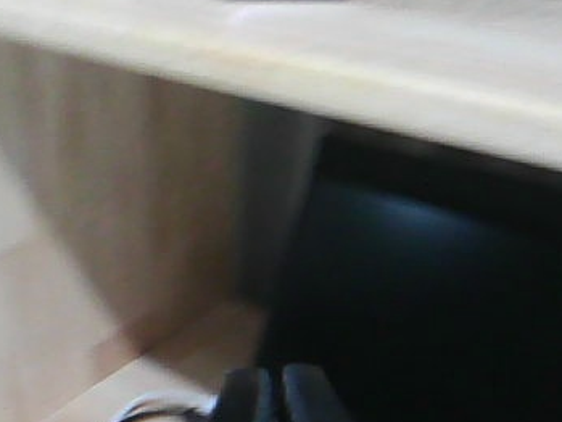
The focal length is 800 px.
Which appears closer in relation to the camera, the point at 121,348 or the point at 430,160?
the point at 430,160

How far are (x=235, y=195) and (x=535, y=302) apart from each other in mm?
304

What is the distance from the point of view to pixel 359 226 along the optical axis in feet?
1.932

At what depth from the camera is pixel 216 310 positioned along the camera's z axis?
2.457ft

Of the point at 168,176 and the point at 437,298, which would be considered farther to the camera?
the point at 168,176

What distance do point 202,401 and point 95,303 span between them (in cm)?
12.2

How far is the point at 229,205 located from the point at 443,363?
0.850 feet

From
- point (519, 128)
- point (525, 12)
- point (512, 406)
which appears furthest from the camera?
point (512, 406)

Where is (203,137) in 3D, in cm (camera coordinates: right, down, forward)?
(-6.5, -6.1, 66.1)

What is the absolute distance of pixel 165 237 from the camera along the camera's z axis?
654 millimetres

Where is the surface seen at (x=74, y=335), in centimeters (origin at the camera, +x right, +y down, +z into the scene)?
(-15.6, 9.4, 59.7)

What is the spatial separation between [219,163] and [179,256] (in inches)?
3.47

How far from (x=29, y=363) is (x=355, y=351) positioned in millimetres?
235

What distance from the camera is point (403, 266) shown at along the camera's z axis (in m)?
0.571

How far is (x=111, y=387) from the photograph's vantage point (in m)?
0.644

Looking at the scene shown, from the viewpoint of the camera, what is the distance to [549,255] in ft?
1.682

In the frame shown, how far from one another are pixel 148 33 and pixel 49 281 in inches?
11.09

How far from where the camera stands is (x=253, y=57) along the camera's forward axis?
30.4cm

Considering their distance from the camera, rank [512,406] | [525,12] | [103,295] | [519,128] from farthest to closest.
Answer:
[103,295]
[512,406]
[525,12]
[519,128]

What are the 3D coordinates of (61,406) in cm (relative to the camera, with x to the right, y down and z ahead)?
(-16.8, 15.1, 60.8)

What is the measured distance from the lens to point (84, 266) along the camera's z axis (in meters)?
0.585

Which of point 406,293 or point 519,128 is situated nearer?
point 519,128

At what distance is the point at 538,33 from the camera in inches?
14.03
